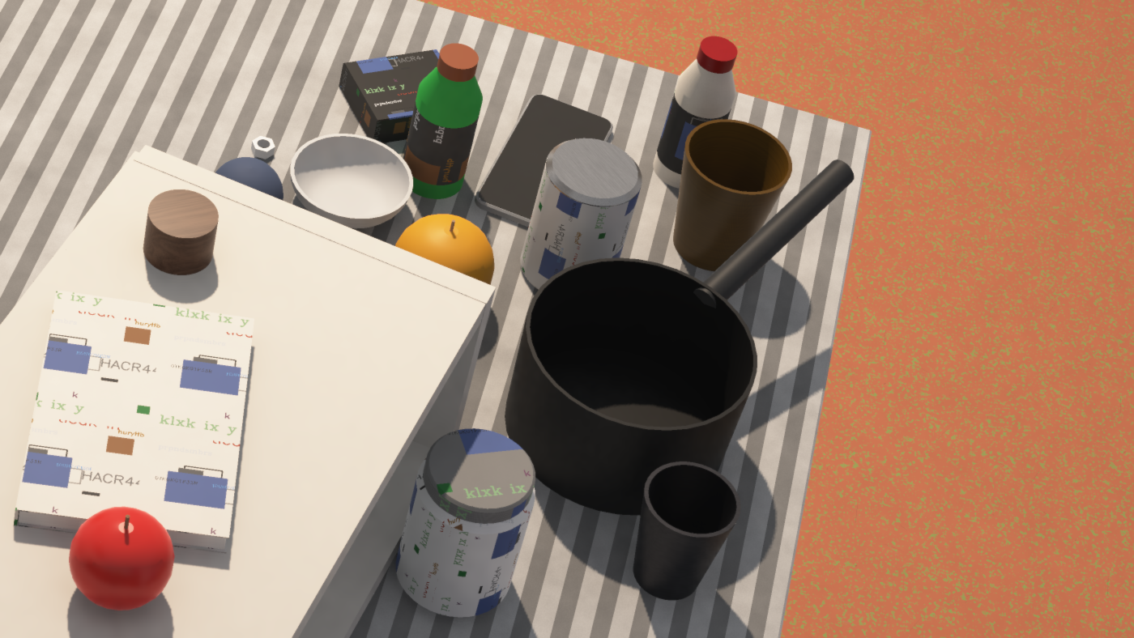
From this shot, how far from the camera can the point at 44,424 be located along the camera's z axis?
5.648 ft

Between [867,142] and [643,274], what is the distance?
37.3cm

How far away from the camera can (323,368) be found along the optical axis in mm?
1822

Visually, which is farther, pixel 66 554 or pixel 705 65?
pixel 705 65

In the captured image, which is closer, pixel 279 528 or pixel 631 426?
pixel 279 528

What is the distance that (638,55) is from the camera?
3829 millimetres

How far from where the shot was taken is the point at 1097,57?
403.6 cm

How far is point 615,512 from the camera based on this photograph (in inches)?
79.43

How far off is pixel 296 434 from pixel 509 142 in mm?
547

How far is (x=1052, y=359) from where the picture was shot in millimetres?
3568

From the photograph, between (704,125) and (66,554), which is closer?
(66,554)

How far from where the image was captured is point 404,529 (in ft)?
6.27

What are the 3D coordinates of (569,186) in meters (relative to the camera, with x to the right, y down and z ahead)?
(0.002, -0.098, 2.089)

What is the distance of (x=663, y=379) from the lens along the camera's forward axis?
2.12 m

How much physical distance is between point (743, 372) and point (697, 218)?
0.18m

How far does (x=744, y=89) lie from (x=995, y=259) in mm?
421

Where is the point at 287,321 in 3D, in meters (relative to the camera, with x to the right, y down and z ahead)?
(-0.184, 0.001, 1.845)
